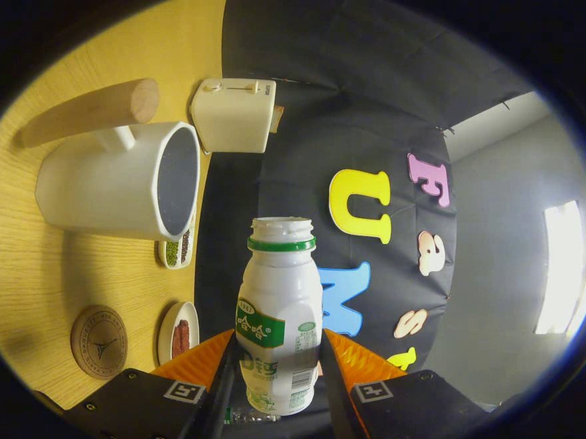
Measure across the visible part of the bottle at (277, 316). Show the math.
Physical span ≈ 4.8 cm
Opposite edges: (235, 316), (322, 316)
Span in the image = 322 - 235 = 87 px
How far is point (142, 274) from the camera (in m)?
0.26
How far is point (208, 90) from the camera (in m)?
0.33
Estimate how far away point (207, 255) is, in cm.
71.3
